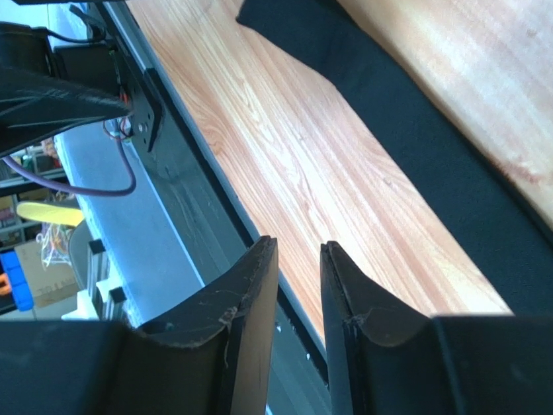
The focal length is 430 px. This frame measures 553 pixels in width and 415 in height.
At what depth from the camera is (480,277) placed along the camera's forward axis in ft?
0.642

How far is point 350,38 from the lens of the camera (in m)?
0.212

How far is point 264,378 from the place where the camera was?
0.375 feet

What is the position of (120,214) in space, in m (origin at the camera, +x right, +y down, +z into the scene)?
(-0.245, 0.010, 0.687)

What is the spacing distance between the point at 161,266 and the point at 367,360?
57.3 cm

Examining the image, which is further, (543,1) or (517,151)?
(517,151)

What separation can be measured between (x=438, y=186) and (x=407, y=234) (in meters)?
0.037

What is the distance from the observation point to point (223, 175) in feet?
1.280

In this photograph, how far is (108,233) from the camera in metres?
0.799

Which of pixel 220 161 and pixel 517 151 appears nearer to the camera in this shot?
pixel 517 151

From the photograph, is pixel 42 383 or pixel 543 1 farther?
pixel 543 1

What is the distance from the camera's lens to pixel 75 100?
0.594ft

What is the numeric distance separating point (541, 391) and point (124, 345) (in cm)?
3.3

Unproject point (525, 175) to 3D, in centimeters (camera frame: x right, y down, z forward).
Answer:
(10.0, -1.3, 16.5)

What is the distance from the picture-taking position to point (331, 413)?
1.110 ft

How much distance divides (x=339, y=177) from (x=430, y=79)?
0.085 m

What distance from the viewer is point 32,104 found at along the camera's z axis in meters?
0.183
